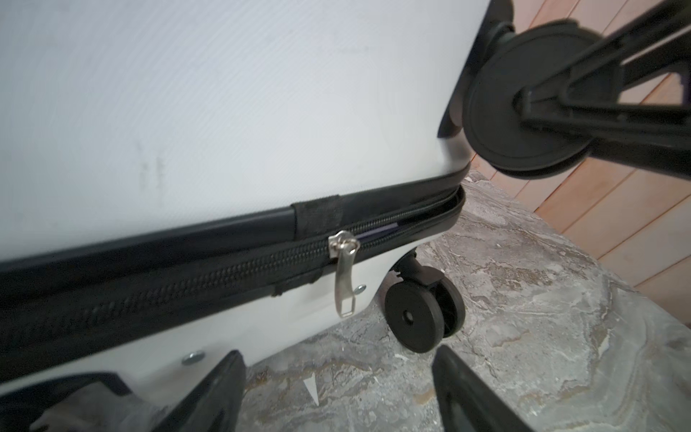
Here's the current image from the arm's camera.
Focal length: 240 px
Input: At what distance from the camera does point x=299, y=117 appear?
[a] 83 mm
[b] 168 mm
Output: [a]
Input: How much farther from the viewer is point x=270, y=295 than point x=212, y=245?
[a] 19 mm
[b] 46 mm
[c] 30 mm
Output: [c]
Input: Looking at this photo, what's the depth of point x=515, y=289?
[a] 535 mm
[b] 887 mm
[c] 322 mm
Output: [c]
